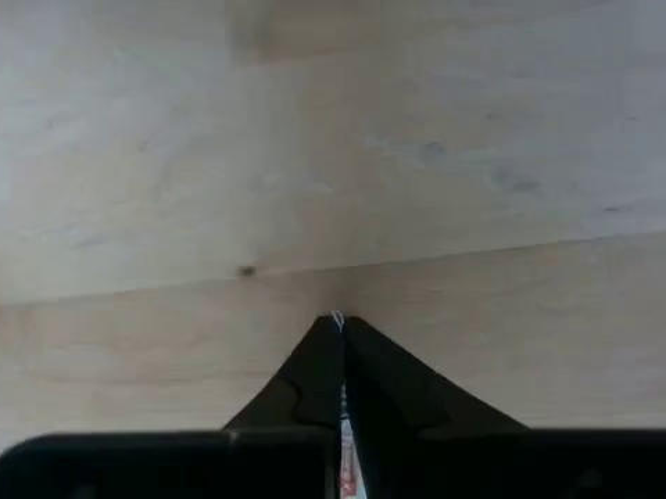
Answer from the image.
1. does the point at (114, 341) exceed 8.4 cm in distance from the camera
yes
2. Tell me the distance from the viewpoint to the point at (498, 293). Tell me briefly.
Around 11 cm.
3. what is distance between the point at (494, 232) and the point at (633, 370)
Tell me briefly.
Close to 5 cm.
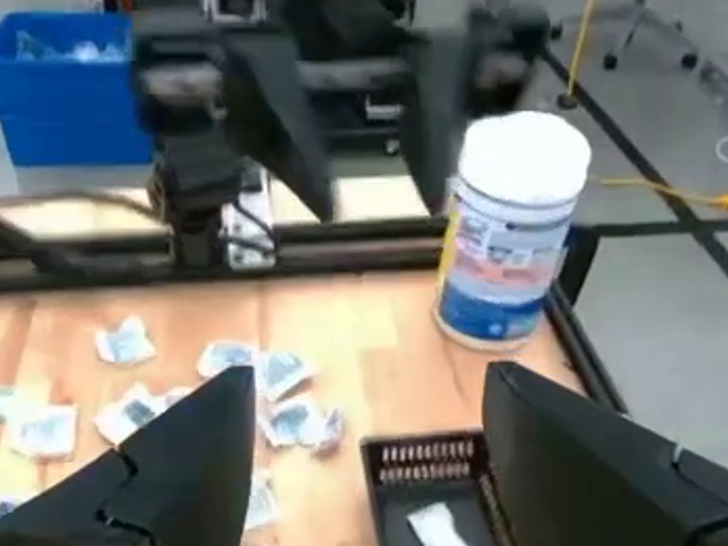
4. does the white-lidded jar at (513, 231) exceed 100 cm in distance from the camera
no
5. Tell me the distance from the viewpoint to the point at (3, 406). Tell me briefly.
Around 59 cm.
6. what is distance between the white-lidded jar at (513, 231) and the point at (398, 42)
Tell me briefly.
Close to 31 cm.
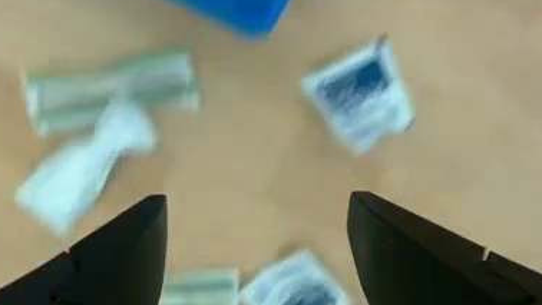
7. does the square packet at (360, 93) exceed 14 cm in distance from the camera
yes
8. Tell me the distance from the viewpoint to the strip at (109, 93). Tell me briefly.
Around 23 cm.
9. what is distance between the strip at (109, 93) and the square packet at (360, 93)
Tell me briefly.
Close to 13 cm.
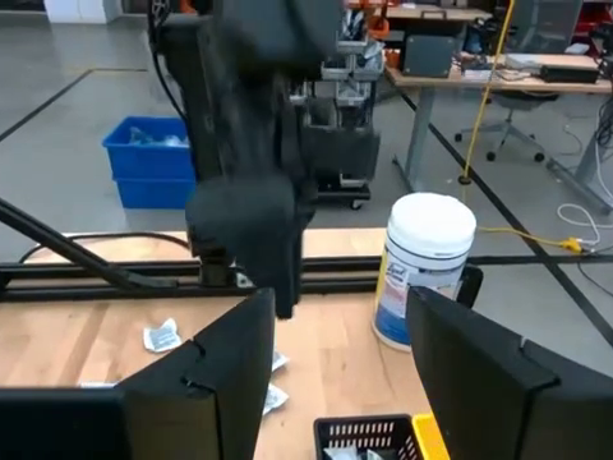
10. does the white-lidded round jar at (428, 267) exceed 86 cm in distance from the camera
no
11. Tell me the distance from the viewpoint to the point at (576, 201). Tell me briefly.
Around 288 cm.
12. what is distance between the point at (28, 294) and the white-lidded round jar at (428, 267)
Tell me briefly.
Close to 62 cm.
